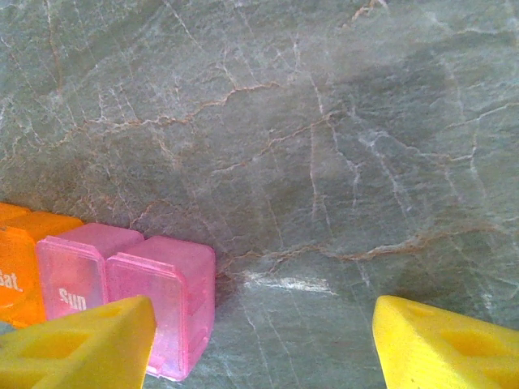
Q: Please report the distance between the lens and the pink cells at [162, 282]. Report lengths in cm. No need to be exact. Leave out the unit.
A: 9
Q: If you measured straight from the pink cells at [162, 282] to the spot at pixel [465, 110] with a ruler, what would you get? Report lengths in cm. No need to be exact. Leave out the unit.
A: 9
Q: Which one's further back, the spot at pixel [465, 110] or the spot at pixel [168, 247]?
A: spot at pixel [168, 247]
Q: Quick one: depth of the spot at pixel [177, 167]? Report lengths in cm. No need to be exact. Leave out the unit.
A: 11
